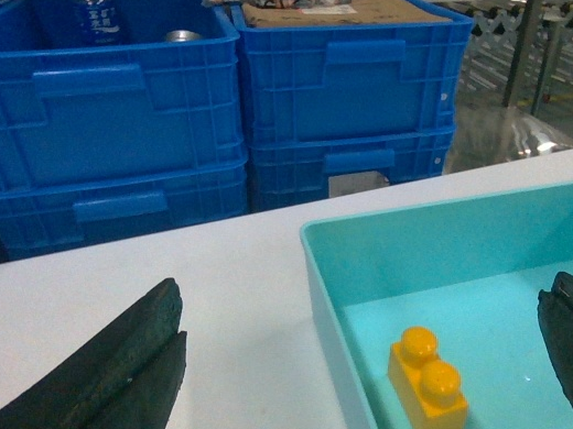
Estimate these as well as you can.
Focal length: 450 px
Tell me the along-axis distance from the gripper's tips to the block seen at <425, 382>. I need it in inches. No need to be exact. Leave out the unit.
4
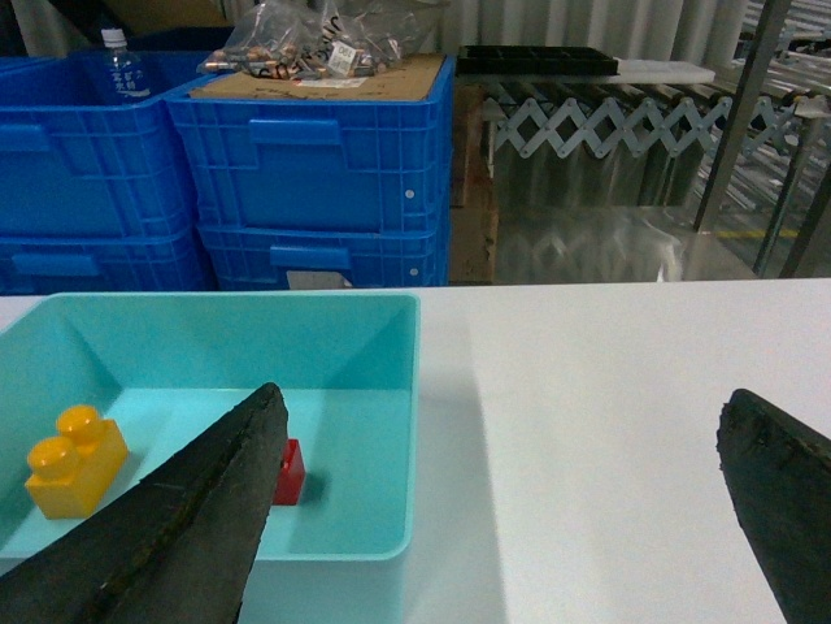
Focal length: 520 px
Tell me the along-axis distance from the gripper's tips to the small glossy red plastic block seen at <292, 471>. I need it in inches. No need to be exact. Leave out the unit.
7
